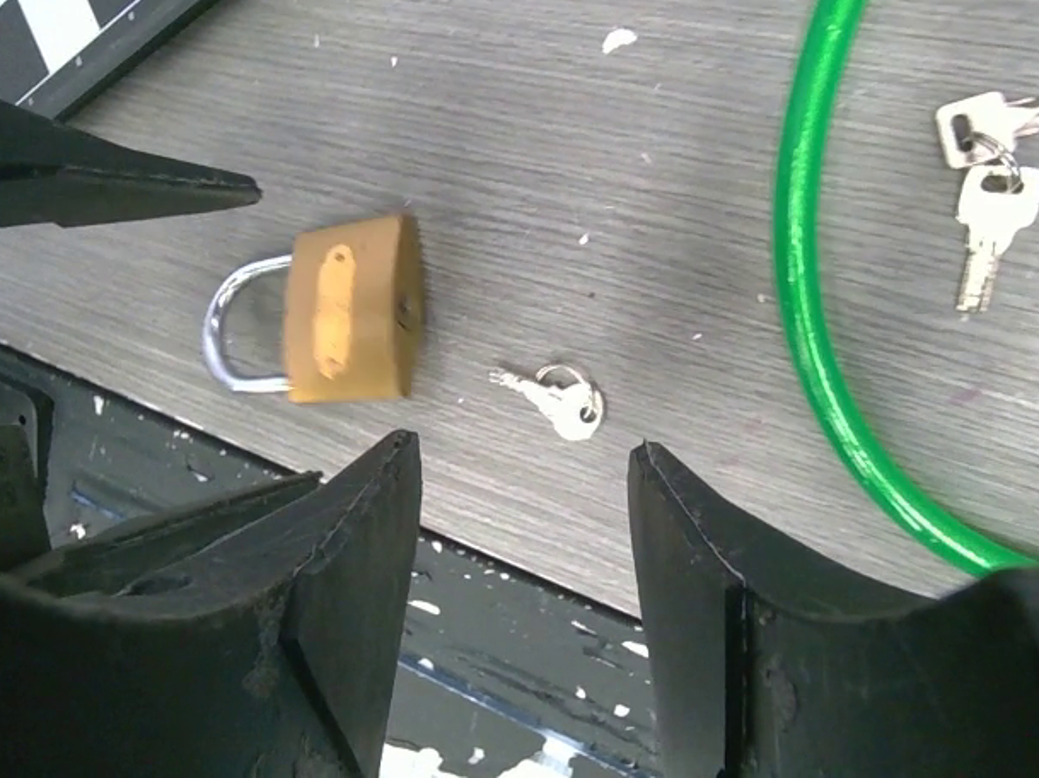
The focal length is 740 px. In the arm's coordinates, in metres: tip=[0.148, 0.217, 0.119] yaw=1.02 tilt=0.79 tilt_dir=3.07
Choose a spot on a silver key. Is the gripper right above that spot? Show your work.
Silver key: at (993, 210)
Going straight down, the gripper lands at: (666, 365)
Offset right in the image ≈ 0.089 m
Offset up in the image ≈ 0.050 m
Image right, in the arm's axes = (cos(yaw), sin(yaw)) = (cos(1.02), sin(1.02)) = (0.523, 0.852)
Image up, in the arm's axes = (-sin(yaw), cos(yaw)) = (-0.852, 0.523)
Move = offset right × image right + offset up × image up = 0.089 × (0.523, 0.852) + 0.050 × (-0.852, 0.523) = (0.004, 0.102) m
Goal = tip + move = (0.148, 0.217) + (0.004, 0.102) = (0.152, 0.319) m
Distance to move = √(0.004² + 0.102²) = 0.102 m
Lined up (within 0.02 m)? 0.102 ≥ 0.02, so no
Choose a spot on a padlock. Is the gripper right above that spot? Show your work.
Padlock: at (355, 261)
Going straight down, the gripper lands at: (666, 365)
Offset right in the image ≈ -0.108 m
Offset up in the image ≈ 0.032 m
Image right, in the arm's axes = (cos(yaw), sin(yaw)) = (cos(1.02), sin(1.02)) = (0.523, 0.852)
Image up, in the arm's axes = (-sin(yaw), cos(yaw)) = (-0.852, 0.523)
Move = offset right × image right + offset up × image up = -0.108 × (0.523, 0.852) + 0.032 × (-0.852, 0.523) = (-0.084, -0.075) m
Goal = tip + move = (0.148, 0.217) + (-0.084, -0.075) = (0.064, 0.142) m
Distance to move = √((-0.084)² + (-0.075)²) = 0.113 m
Lined up (within 0.02 m)? 0.113 ≥ 0.02, so no
